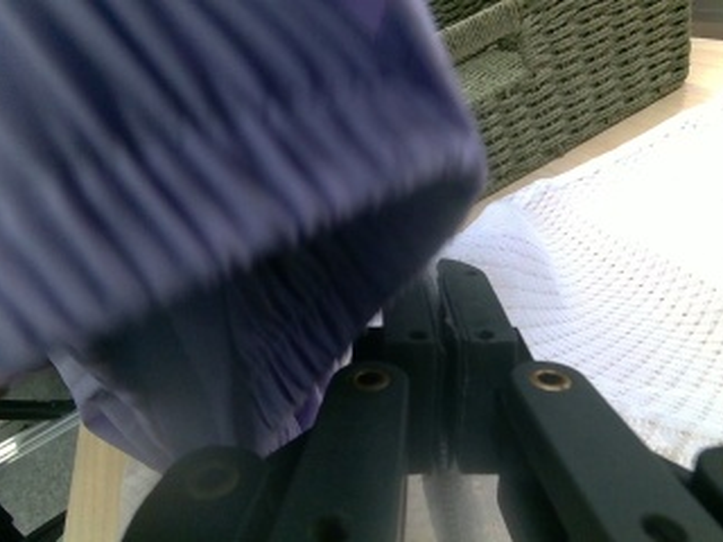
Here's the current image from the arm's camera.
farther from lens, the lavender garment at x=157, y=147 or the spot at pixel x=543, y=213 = the spot at pixel x=543, y=213
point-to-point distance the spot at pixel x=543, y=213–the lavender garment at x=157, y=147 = 294 mm
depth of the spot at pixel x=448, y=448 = 85 mm
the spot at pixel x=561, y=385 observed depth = 70 mm
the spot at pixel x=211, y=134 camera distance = 67 mm
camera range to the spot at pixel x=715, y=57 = 393 mm
